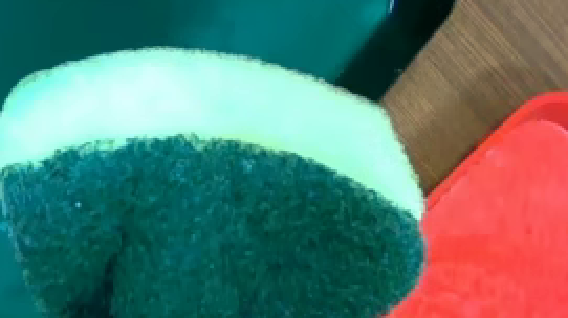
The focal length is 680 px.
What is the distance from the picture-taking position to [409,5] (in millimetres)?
330

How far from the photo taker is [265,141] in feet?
0.231

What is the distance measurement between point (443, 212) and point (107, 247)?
306 mm

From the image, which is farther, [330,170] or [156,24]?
[156,24]

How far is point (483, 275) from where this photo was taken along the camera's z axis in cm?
37.4

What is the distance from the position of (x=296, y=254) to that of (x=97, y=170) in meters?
0.025

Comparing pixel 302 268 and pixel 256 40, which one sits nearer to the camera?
pixel 302 268

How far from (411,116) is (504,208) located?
0.073 metres

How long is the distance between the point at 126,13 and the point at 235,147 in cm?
23.3

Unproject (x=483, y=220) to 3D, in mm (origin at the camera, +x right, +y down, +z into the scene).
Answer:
(100, 32, 373)

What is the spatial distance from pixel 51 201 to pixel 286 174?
24 millimetres

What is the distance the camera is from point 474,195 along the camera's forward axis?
37.0cm

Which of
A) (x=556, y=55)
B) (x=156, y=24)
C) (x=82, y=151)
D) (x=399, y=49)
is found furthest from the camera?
(x=556, y=55)

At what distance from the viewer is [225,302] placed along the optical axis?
0.260 ft

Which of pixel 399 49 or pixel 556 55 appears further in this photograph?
pixel 556 55

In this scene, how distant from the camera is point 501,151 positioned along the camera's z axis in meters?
0.376

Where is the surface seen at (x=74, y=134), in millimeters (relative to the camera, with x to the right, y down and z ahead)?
(-21, -2, 66)

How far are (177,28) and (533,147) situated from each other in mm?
205

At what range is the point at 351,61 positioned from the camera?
1.088 ft

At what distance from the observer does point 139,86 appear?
0.071 m

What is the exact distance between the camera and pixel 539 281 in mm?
390

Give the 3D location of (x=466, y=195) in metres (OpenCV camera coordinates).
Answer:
(0.091, 0.018, 0.368)

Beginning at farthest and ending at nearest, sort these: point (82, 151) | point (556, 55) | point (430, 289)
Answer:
point (556, 55)
point (430, 289)
point (82, 151)
